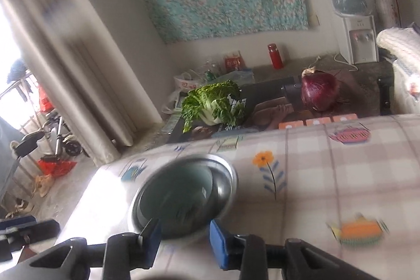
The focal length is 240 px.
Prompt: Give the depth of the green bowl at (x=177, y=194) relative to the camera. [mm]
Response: ~335 millimeters

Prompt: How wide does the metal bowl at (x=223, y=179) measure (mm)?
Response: ~165 millimeters

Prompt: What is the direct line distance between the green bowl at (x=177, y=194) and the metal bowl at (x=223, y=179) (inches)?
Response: ~2.8 inches

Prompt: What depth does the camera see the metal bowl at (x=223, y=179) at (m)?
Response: ~0.309 meters

